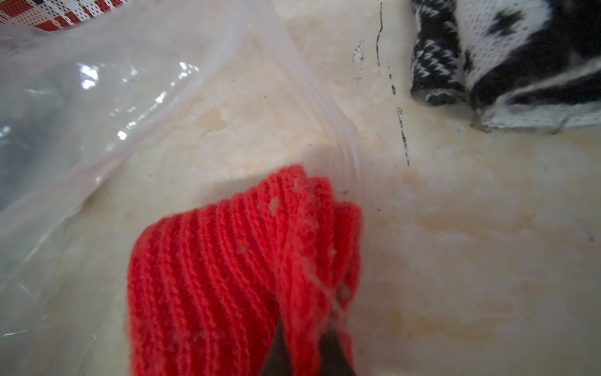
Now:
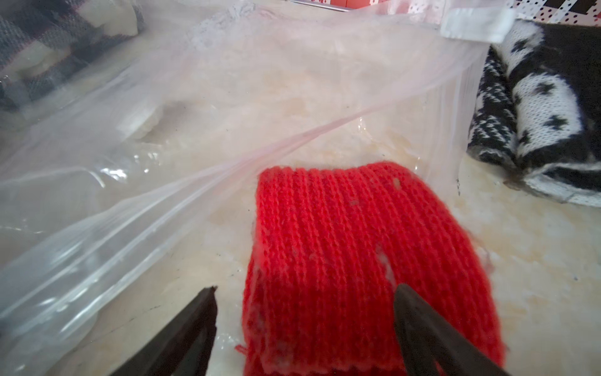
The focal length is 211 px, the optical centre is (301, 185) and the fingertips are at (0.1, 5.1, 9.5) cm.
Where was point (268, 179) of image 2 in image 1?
[140, 248]
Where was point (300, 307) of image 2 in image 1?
out of view
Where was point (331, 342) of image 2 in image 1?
out of view
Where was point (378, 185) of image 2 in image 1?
[264, 212]
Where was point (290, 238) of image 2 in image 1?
[170, 320]
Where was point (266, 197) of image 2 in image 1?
[136, 274]
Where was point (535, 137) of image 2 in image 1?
[479, 58]
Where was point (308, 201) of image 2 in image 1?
[190, 263]
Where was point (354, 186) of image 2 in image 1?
[244, 221]
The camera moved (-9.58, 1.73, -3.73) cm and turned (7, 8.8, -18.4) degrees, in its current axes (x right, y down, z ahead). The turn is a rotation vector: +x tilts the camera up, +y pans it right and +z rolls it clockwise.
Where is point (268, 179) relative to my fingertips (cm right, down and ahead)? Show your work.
Match in image 1: (140, 248)
Lens distortion: small
Without the rotation = (140, 248) rotated by (-7, -8.8, 18.4) degrees = (56, 218)
Shift in x = 56 − 268 = -212 px
Pixels from centre = 56 − 301 = -245 px
Depth = (focal length × move right − pixels from centre × move ahead) ÷ shift = (211 × (-9.58) − (-245) × (-3.73)) ÷ (-212) = (-2021.38 − 913.85) ÷ (-212) = -2935.23 ÷ (-212) = 13.8 cm
Right of the camera = (x − centre x) × depth ÷ focal length = (268 − 301) × 13.8 ÷ 211 = -2.2 cm
Down from the camera = (y − centre y) × depth ÷ focal length = (179 − 185) × 13.8 ÷ 211 = -0.4 cm
Offset = (right, down, depth) − fingertips = (-2.2, -0.4, 13.8) − (0.1, 5.1, 9.5) = (-2.3, -5.5, 4.3) cm
Would closing now pinch that exact spot? no
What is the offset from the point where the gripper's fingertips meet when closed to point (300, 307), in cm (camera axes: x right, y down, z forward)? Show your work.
Match in image 1: out of view, so can't triangulate
Depth by eye ≈ 9.7 cm
Right of the camera ≈ -0.1 cm
Down from the camera ≈ 5.3 cm
Offset = (right, down, depth) − fingertips = (-0.1, 5.3, 9.7) − (0.1, 5.1, 9.5) = (-0.2, 0.2, 0.2) cm
Would closing now pinch that exact spot? yes
